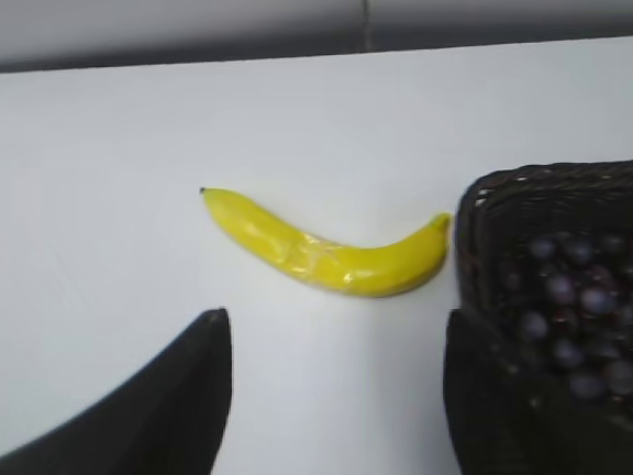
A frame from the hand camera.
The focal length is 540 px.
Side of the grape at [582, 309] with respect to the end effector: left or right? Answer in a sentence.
To grasp the grape at [582, 309], the jaws have to slide right.
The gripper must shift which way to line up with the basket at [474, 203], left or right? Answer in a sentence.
Compared with the jaws, the basket at [474, 203] is off to the right.
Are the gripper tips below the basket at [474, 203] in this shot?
Yes.
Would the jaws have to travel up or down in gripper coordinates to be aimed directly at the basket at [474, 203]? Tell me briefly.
Go down.
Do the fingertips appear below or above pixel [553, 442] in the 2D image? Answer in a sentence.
The fingertips appear above pixel [553, 442] in the 2D image.
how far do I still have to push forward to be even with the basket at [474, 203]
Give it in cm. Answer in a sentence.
Ignoring sideways offset, the basket at [474, 203] is ahead of the fingertips along the tool axis by 20.8cm.
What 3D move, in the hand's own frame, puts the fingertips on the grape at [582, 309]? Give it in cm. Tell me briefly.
You'd move 16.9cm to the right, 12.2cm down and 22.0cm forward.
